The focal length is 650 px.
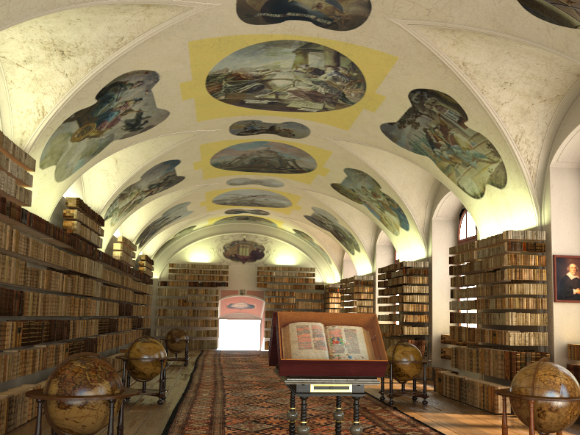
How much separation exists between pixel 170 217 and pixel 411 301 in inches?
545

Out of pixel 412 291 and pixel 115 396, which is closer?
pixel 115 396

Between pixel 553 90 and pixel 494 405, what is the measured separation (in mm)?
6494

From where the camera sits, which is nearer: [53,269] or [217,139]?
[53,269]

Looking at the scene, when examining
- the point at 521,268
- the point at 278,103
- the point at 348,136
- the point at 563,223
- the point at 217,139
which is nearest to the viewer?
the point at 563,223

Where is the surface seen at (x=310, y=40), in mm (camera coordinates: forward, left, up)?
(13356, -422, 3587)

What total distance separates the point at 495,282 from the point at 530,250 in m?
1.37

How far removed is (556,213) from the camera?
45.3 ft

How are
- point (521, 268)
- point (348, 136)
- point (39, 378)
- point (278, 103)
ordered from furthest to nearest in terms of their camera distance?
point (348, 136), point (278, 103), point (39, 378), point (521, 268)

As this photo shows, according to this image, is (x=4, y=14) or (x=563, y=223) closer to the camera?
(x=4, y=14)

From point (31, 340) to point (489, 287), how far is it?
9.67 m

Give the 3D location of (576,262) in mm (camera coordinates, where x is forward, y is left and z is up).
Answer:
(13660, -6101, -961)

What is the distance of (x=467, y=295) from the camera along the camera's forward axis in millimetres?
15797

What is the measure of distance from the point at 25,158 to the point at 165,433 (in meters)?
5.64

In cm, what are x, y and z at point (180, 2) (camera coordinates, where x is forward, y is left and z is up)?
(1126, 186, 365)

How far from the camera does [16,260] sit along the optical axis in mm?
11902

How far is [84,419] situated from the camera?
7.37 metres

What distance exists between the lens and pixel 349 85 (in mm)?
15402

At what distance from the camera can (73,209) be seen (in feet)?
54.8

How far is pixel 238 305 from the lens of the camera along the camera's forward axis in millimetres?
39581

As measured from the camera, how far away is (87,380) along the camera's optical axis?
7433 millimetres

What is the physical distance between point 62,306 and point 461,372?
12506 millimetres

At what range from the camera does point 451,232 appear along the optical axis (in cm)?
2167
